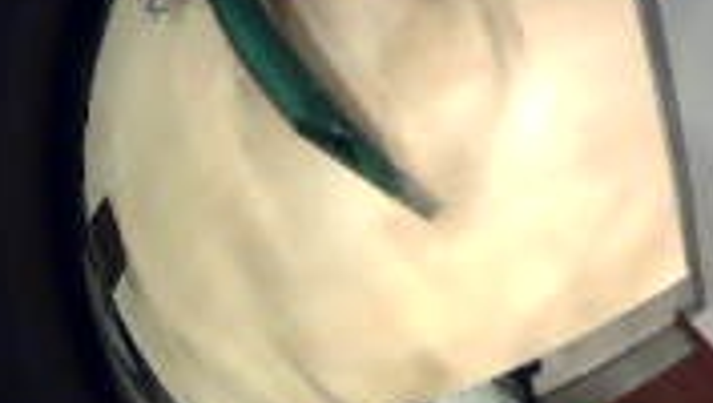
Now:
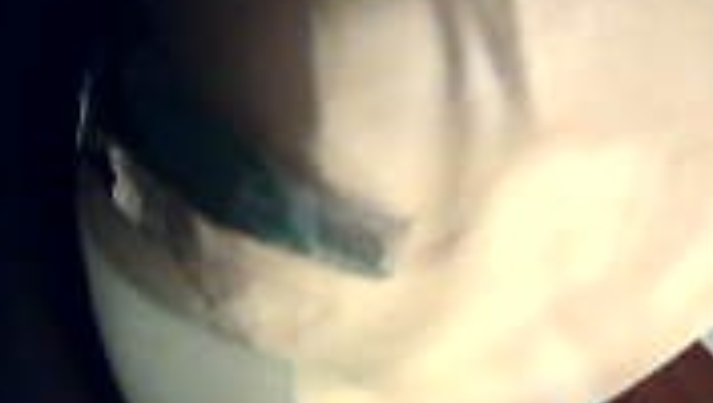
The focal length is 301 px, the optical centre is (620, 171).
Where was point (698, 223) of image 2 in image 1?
[613, 189]
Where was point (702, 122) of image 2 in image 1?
[597, 131]
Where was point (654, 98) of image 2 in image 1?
[565, 122]
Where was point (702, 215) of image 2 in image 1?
[614, 184]
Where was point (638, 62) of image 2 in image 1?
[554, 108]
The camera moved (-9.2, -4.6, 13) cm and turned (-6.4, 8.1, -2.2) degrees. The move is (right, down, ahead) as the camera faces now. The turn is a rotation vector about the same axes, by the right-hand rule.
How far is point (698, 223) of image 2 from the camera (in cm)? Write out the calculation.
Same point in image 1: (613, 189)
Lens distortion: small
Without the rotation = (613, 189) rotated by (6.4, -8.1, 2.2) degrees = (570, 154)
Disparity in x = 570 - 698 = -128 px
Pixels from centre = 570 - 620 = -50 px
Depth = (focal length * move right - pixels from centre * move ahead) / disparity = (301 * (-9.2) - (-50) * 13) / (-128) = (-2769.2 - (-650)) / (-128) = -2119.2 / (-128) = 16.6 cm
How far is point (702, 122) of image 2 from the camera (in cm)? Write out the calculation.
Same point in image 1: (597, 131)
Lens distortion: small
Without the rotation = (597, 131) rotated by (6.4, -8.1, 2.2) degrees = (555, 93)
Disparity in x = 555 - 702 = -147 px
Pixels from centre = 555 - 620 = -65 px
Depth = (focal length * move right - pixels from centre * move ahead) / disparity = (301 * (-9.2) - (-65) * 13) / (-147) = (-2769.2 - (-845)) / (-147) = -1924.2 / (-147) = 13.1 cm
